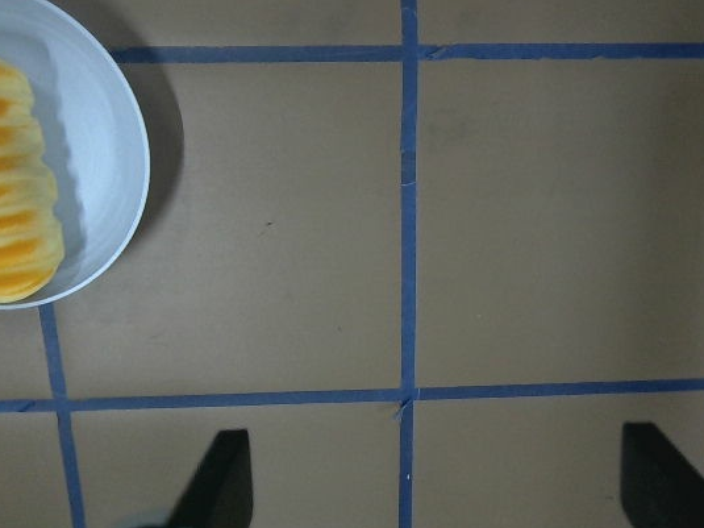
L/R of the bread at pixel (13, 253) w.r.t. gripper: left
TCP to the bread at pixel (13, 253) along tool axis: 8.0 in
